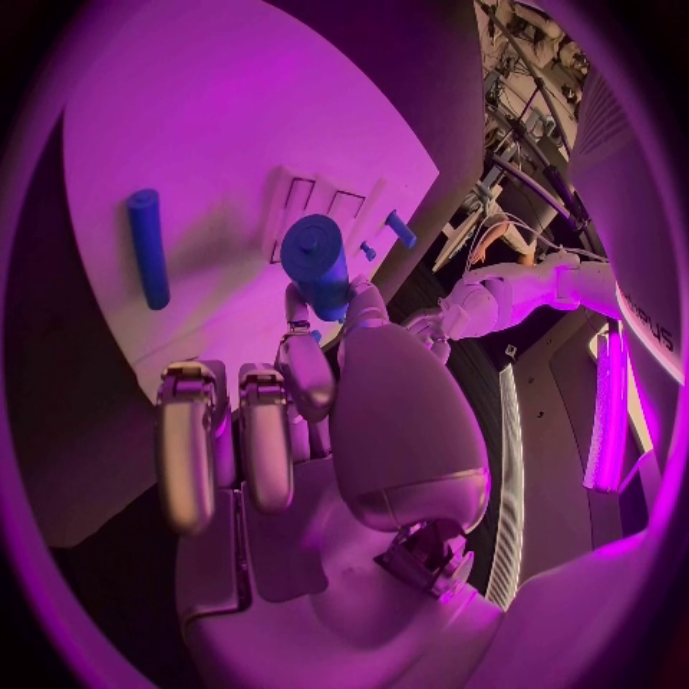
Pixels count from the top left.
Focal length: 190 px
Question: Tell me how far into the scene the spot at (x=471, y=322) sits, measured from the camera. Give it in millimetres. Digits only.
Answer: 333

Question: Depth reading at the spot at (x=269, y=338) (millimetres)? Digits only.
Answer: 242

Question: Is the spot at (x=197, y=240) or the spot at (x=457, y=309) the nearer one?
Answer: spot at (x=197, y=240)

